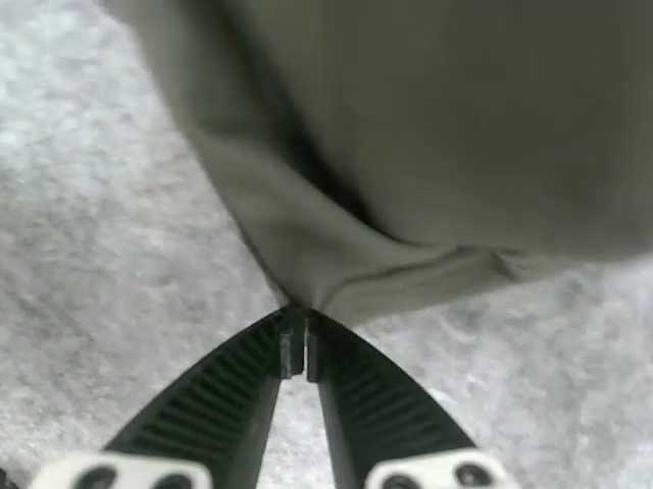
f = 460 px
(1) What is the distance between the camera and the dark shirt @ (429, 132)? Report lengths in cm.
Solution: 10.9
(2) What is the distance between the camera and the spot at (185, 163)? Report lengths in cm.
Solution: 12.2
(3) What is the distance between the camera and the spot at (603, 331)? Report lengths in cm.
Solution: 14.4
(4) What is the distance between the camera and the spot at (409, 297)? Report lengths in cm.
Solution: 13.4
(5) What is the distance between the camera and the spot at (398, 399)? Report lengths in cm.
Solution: 9.6
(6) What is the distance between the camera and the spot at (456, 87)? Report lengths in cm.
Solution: 10.3
